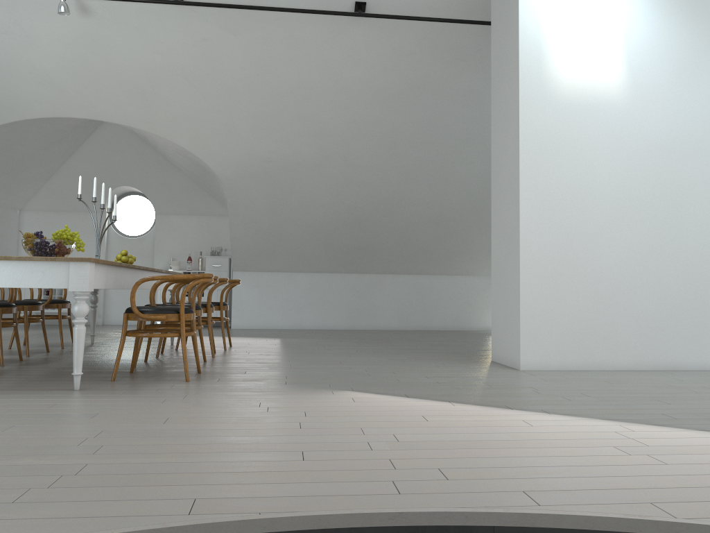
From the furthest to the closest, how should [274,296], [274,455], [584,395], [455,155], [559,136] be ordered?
1. [274,296]
2. [455,155]
3. [559,136]
4. [584,395]
5. [274,455]

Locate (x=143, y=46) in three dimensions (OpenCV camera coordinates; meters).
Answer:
(-2.32, -2.21, 6.72)

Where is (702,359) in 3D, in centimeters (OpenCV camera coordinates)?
(293, 94, 518)

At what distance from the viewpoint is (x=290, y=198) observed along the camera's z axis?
864 centimetres

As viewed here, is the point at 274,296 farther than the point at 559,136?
Yes

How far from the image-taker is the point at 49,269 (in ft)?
12.1

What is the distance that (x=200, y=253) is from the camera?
33.4 feet

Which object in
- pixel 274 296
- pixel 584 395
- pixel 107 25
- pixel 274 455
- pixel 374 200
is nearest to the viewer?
pixel 274 455

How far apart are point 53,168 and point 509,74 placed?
24.1 feet

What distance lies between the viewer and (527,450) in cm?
245

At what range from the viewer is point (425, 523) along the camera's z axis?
1.74 metres

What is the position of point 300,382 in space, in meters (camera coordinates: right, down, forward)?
(-0.37, 0.91, 4.14)

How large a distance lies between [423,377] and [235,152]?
4553 millimetres

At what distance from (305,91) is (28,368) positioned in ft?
14.0

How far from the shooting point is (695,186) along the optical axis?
5.28 m

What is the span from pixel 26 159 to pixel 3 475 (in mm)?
7937

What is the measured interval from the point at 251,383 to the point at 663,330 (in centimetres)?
346

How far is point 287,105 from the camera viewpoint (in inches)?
293

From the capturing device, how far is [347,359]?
5.57 meters

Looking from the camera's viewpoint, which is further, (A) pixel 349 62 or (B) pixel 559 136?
(A) pixel 349 62

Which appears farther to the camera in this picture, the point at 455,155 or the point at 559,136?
the point at 455,155

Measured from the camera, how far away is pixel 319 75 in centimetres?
713

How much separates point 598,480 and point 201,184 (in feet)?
28.2
